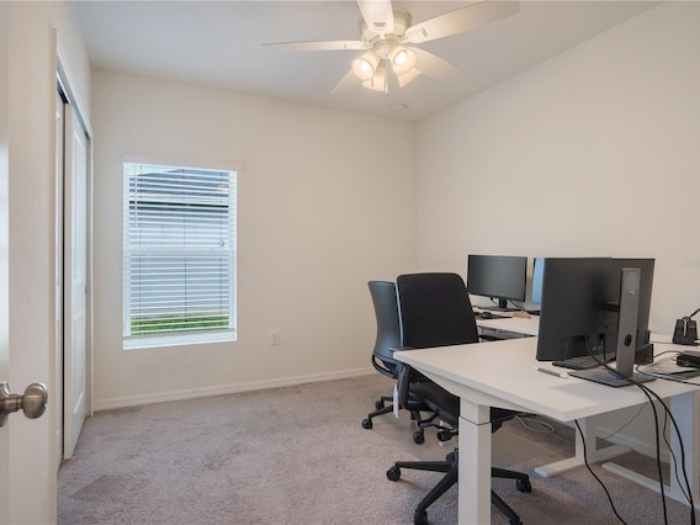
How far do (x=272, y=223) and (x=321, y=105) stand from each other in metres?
1.25

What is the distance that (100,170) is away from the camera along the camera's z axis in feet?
10.1

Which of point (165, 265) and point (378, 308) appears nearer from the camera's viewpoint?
point (378, 308)

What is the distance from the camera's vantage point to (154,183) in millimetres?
3318

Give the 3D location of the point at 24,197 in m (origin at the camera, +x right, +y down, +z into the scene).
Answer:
(-1.10, -0.22, 1.30)

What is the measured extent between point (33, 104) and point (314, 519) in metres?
2.06

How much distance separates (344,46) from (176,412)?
2.80 m

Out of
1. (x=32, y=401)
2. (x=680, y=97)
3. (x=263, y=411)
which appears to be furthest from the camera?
(x=263, y=411)

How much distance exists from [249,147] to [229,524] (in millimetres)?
2909

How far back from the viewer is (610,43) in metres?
2.69

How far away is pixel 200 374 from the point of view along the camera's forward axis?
11.2 feet

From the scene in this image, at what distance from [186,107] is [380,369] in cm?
268

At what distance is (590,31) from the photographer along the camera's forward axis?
2.71 metres

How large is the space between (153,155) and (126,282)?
3.52 ft

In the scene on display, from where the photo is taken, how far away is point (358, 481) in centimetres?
215

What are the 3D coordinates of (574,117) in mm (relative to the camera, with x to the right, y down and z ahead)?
(1585, -1024, 2912)

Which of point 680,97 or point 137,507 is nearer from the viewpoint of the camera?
point 137,507

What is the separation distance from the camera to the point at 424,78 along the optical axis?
3.33 metres

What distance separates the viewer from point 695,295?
231 centimetres

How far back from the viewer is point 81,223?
269 centimetres

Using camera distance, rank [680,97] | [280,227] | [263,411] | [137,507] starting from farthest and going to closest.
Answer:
1. [280,227]
2. [263,411]
3. [680,97]
4. [137,507]

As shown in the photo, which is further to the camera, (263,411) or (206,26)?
(263,411)

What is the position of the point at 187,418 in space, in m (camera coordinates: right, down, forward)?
(-1.21, 1.16, 2.94)
